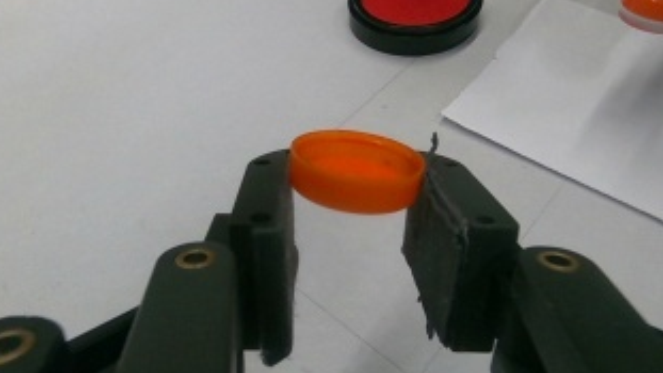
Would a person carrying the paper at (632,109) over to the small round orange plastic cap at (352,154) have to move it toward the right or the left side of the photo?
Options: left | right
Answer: left
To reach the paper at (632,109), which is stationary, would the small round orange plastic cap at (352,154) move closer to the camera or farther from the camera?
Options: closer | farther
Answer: farther
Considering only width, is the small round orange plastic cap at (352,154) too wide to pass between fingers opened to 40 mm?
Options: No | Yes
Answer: No
